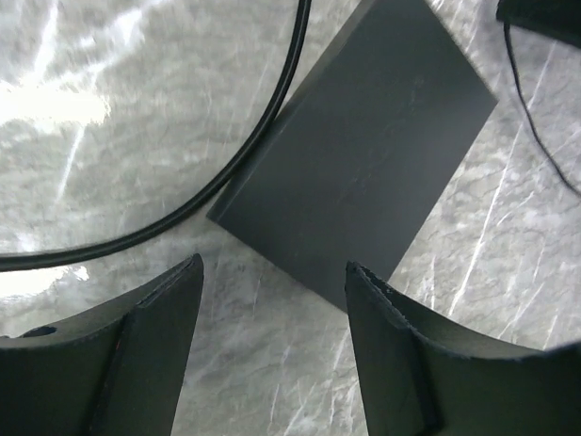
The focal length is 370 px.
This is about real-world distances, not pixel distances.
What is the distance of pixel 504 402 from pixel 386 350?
4.4 cm

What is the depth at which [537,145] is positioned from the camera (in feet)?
0.925

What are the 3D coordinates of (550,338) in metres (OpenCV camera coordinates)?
(0.229, 0.106, 0.321)

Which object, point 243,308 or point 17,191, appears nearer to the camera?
point 17,191

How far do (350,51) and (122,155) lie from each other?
0.384 ft

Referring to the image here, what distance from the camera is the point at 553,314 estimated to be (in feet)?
1.044

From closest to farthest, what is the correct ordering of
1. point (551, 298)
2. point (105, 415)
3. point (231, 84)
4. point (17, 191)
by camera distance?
point (105, 415) < point (17, 191) < point (231, 84) < point (551, 298)

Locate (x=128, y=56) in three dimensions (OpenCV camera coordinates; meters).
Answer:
(-0.071, -0.071, 0.161)

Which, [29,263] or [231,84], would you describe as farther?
[231,84]

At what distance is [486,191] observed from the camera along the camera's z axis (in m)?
0.265

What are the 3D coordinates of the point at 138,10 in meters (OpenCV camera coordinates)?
(-0.066, -0.091, 0.160)

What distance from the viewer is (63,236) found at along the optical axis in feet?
0.519

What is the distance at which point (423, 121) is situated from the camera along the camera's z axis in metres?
0.201

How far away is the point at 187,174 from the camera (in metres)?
0.177

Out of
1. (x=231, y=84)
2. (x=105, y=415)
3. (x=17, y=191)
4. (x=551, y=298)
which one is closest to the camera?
(x=105, y=415)

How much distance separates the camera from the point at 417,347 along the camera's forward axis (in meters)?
0.069

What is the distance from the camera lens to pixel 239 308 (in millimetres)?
197

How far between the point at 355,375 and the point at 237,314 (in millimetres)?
94

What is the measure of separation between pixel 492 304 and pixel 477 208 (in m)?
0.079

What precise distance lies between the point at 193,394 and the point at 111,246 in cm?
8.9

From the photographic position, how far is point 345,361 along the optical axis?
9.06 inches

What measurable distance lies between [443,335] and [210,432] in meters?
0.171

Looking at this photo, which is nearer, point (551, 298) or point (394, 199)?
point (394, 199)
